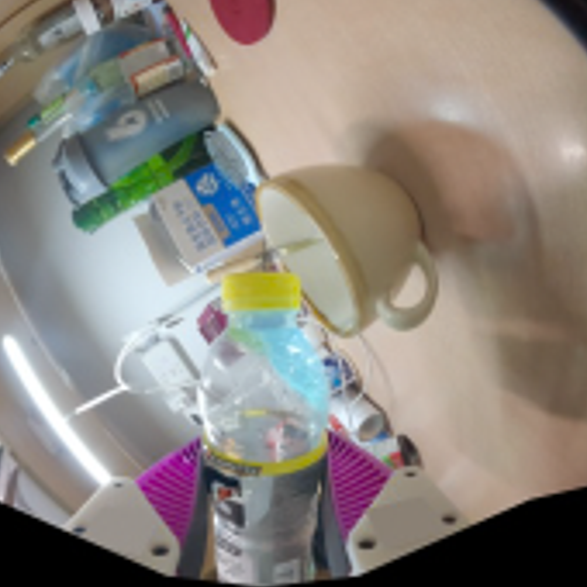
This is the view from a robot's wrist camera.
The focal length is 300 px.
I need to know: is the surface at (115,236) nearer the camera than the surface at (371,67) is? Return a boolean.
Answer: false
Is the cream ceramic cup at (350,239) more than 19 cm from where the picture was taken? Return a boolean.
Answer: false
